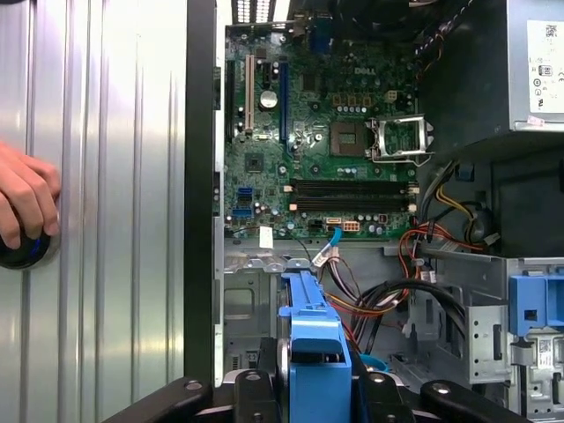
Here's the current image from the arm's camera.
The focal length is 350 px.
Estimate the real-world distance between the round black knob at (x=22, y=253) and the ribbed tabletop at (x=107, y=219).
0.087 meters
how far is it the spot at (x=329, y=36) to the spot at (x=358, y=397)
0.397 meters
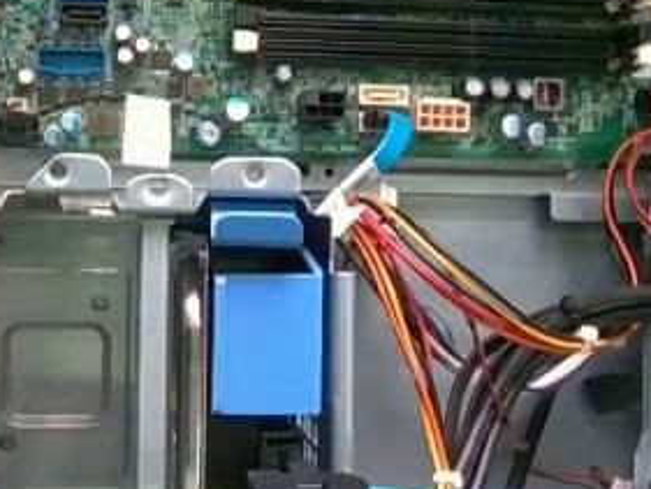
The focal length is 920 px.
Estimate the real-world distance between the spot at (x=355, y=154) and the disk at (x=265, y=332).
0.161 meters
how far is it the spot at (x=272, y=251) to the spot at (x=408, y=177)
0.170 meters
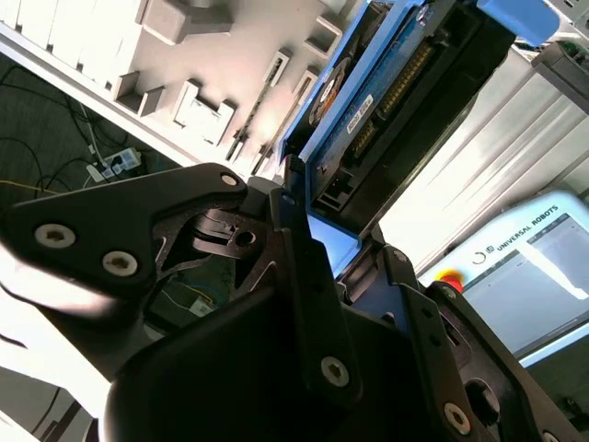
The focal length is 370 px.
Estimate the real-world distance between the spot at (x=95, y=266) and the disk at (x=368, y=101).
0.104 meters
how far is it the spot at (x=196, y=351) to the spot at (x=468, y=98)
0.106 meters
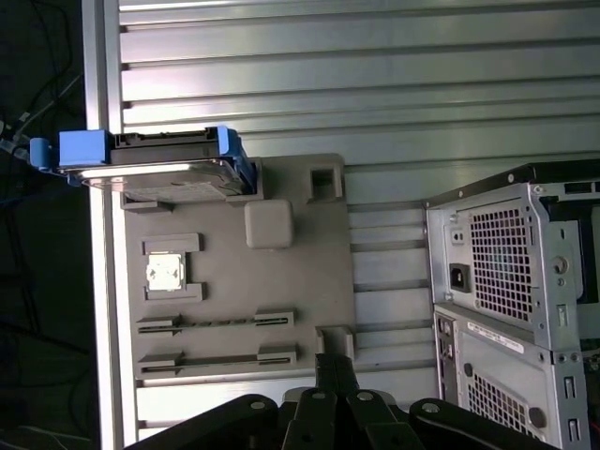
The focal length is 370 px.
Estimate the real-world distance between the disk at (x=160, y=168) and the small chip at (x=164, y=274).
0.154 meters
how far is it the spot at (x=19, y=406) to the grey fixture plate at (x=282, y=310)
1.234 meters
